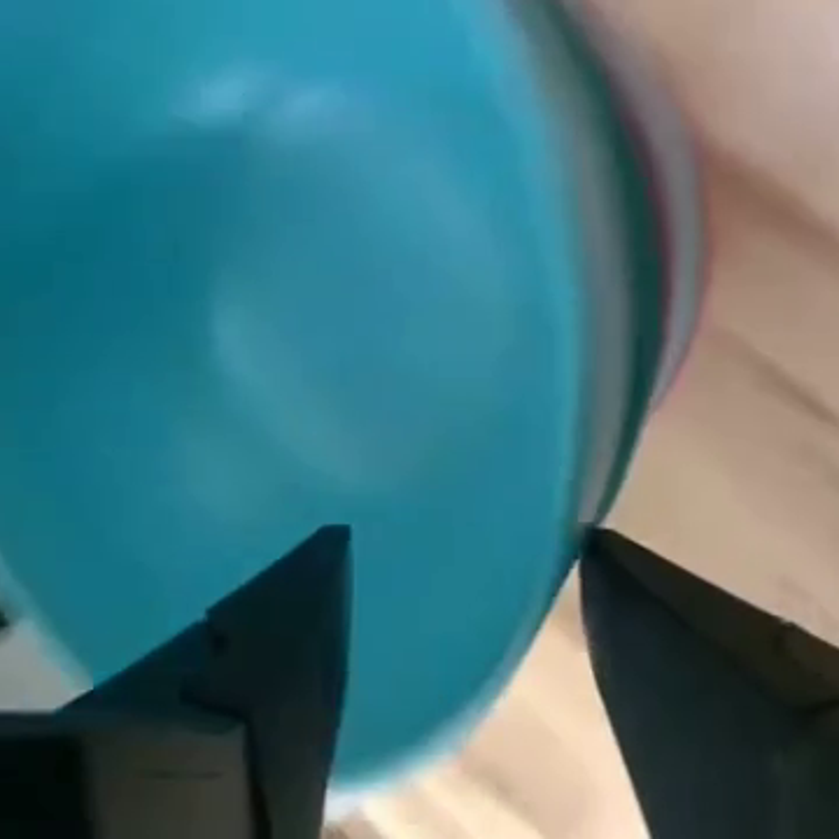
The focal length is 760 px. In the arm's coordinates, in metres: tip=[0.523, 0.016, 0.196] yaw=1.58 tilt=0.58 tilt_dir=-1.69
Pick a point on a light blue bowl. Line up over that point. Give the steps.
Light blue bowl: at (238, 234)
Spot straight below the gripper: (714, 361)
Gap right in the image ≈ -0.088 m
Gap up in the image ≈ 0.043 m
Image right, in the arm's axes = (cos(yaw), sin(yaw)) = (cos(1.58), sin(1.58)) = (-0.009, 1.000)
Image up, in the arm's axes = (-sin(yaw), cos(yaw)) = (-1.000, -0.009)
Move = gap right × image right + gap up × image up = -0.088 × (-0.009, 1.000) + 0.043 × (-1.000, -0.009) = (-0.042, -0.088) m
Goal = tip + move = (0.523, 0.016) + (-0.042, -0.088) = (0.481, -0.072) m
Distance to move = √((-0.042)² + (-0.088)²) = 0.098 m
Lined up already (within 0.02 m)? 0.098 ≥ 0.02, so no
